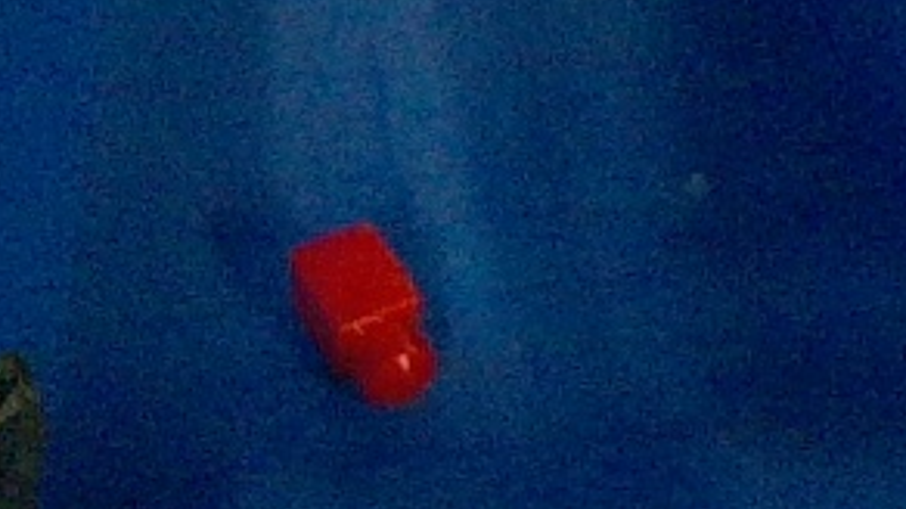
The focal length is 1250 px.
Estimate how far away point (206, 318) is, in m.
0.443
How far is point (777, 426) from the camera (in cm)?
42.2
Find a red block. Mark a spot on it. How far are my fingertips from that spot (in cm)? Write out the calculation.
Where the fingertips would meet: pixel (557, 400), depth ≈ 10.1 cm
Red block: pixel (361, 308), depth ≈ 40.2 cm
Ahead = object depth - fingertip depth = 40.2 - 10.1 = 30.1 cm
Right of the fingertips ≈ -3.6 cm
Down from the fingertips ≈ 3.9 cm
Distance = √(ahead² + right² + down²) = √(30.1² + (-3.6)² + 3.9²) = 30.6 cm
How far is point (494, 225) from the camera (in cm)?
48.5
